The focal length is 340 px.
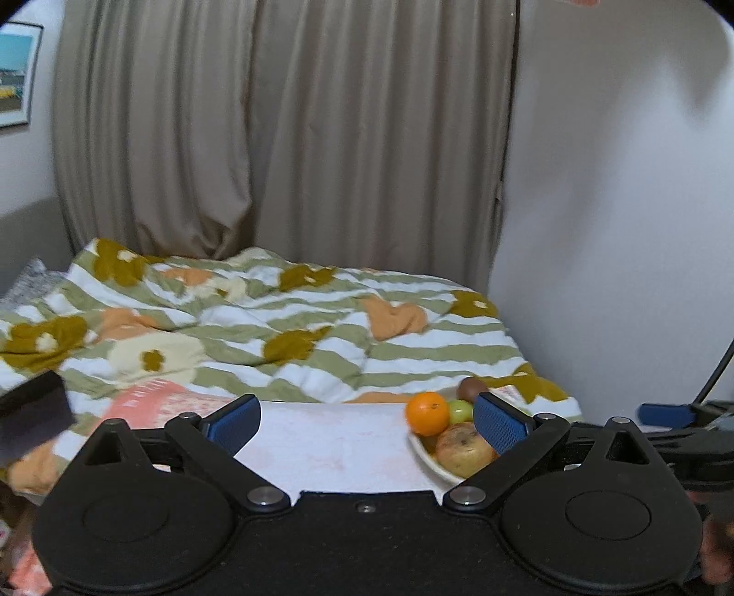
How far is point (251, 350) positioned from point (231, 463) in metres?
0.849

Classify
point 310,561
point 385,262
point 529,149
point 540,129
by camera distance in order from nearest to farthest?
point 310,561
point 540,129
point 529,149
point 385,262

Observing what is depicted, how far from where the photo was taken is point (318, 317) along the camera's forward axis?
41.83 inches

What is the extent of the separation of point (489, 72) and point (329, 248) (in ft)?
3.651

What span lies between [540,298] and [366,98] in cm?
105.0

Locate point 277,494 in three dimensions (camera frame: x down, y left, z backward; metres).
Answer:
(0.036, 0.019, -0.062)

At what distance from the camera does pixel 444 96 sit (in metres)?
1.229

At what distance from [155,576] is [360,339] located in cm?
91.3

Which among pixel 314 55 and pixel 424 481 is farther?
pixel 314 55

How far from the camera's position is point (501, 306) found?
1.407m

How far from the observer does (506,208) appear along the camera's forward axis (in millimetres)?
1343

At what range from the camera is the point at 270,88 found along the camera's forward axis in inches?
45.30

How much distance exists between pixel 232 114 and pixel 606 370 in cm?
156.6

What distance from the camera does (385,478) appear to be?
1.290ft

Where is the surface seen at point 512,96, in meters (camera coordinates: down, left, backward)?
(-0.988, -0.641, -1.173)

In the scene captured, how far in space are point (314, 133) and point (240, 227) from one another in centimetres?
51.6

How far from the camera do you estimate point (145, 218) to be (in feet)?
4.049

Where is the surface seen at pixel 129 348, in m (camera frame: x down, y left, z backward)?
(0.075, 0.633, -0.752)

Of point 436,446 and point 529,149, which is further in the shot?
point 529,149

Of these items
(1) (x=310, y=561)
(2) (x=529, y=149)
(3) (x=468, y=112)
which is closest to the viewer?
(1) (x=310, y=561)

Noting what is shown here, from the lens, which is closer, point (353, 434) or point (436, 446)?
point (436, 446)

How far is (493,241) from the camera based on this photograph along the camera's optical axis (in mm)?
1446

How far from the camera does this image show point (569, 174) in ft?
3.013
